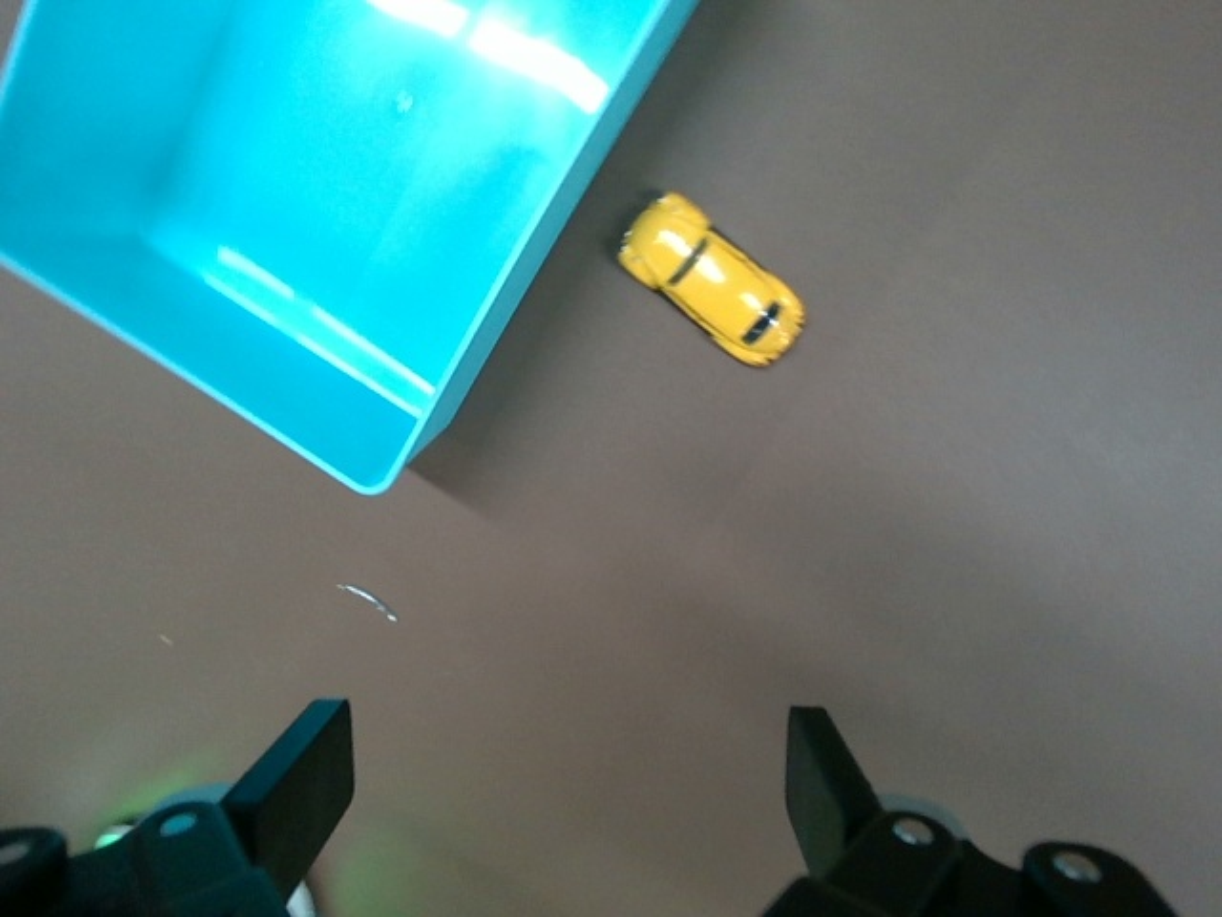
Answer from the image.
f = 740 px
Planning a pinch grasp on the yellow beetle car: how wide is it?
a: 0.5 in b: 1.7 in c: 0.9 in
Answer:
b
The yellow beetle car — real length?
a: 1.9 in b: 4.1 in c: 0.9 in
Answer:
b
